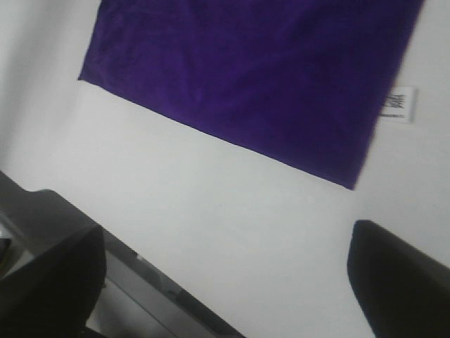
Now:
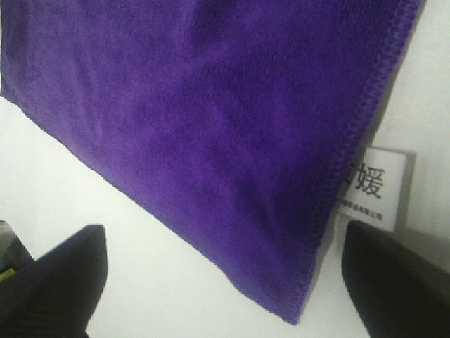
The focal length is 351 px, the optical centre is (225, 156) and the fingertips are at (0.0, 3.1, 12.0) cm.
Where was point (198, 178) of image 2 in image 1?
[286, 117]
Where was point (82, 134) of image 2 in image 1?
[180, 100]
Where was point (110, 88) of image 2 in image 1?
[215, 68]
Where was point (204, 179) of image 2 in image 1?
[291, 116]
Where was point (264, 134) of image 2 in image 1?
[337, 87]
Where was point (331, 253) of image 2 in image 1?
[376, 142]
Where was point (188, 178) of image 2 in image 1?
[277, 118]
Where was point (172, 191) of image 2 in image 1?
[263, 128]
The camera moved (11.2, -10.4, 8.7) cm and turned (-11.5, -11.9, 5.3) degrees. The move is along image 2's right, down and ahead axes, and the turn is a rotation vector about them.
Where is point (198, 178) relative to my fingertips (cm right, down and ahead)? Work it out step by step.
Match in image 1: (286, 117)
Lens distortion: small
Without the rotation = (286, 117) rotated by (11.5, 11.9, -5.3) degrees = (362, 28)
Parallax in x = 362 - 198 = 164 px
Pixels from centre = 362 - 225 = 137 px
Depth = (focal length × move right - pixels from centre × move ahead) / parallax = (351 × 11.2 - 137 × 8.7) / 164 = (3931.2 - 1191.9) / 164 = 2739.3 / 164 = 16.7 cm
Right of the camera = (x - centre x) × depth / focal length = (198 - 225) × 16.7 / 351 = -1.3 cm
Down from the camera = (y - centre y) × depth / focal length = (178 - 156) × 16.7 / 351 = 1.0 cm
Offset = (right, down, depth) - fingertips = (-1.3, 1.0, 16.7) - (0.0, 3.1, 12.0) = (-1.3, -2.1, 4.7) cm
Is that point where the fingertips would close? no
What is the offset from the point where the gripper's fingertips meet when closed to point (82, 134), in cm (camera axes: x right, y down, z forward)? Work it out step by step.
Match in image 1: (180, 100)
Lens distortion: small
Without the rotation = (180, 100) rotated by (11.5, 11.9, -5.3) degrees = (244, 26)
Parallax in x = 244 - 82 = 162 px
Pixels from centre = 244 - 225 = 19 px
Depth = (focal length × move right - pixels from centre × move ahead) / parallax = (351 × 11.2 - 19 × 8.7) / 162 = (3931.2 - 165.3) / 162 = 3765.9 / 162 = 23.2 cm
Right of the camera ≈ -9.3 cm
Down from the camera ≈ -1.4 cm
Offset = (right, down, depth) - fingertips = (-9.3, -1.4, 23.2) - (0.0, 3.1, 12.0) = (-9.3, -4.5, 11.2) cm
Is that point where the fingertips would close? no
